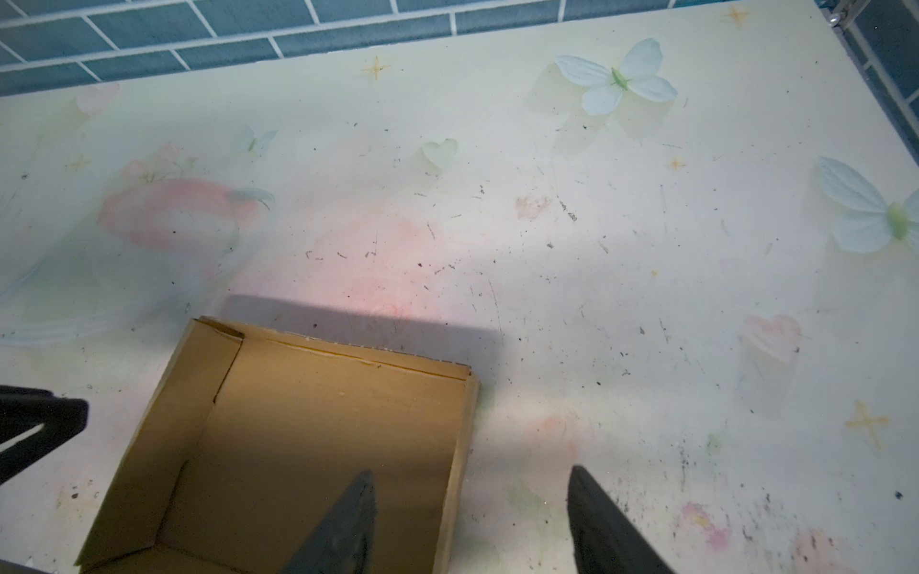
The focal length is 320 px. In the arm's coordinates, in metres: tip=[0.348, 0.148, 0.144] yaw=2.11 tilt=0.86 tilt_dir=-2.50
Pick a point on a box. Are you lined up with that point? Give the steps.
Box: pixel (308, 436)
Going straight down, the gripper lands at: (488, 460)
Gap right in the image ≈ -0.129 m
Gap up in the image ≈ 0.014 m
Image right, in the arm's axes = (cos(yaw), sin(yaw)) = (cos(2.11), sin(2.11)) = (-0.513, 0.858)
Image up, in the arm's axes = (-sin(yaw), cos(yaw)) = (-0.858, -0.513)
Move = gap right × image right + gap up × image up = -0.129 × (-0.513, 0.858) + 0.014 × (-0.858, -0.513) = (0.054, -0.118) m
Goal = tip + move = (0.348, 0.148) + (0.054, -0.118) = (0.402, 0.030) m
Length of the move = √(0.054² + (-0.118)²) = 0.130 m
Lined up (within 0.02 m)? 0.130 ≥ 0.02, so no
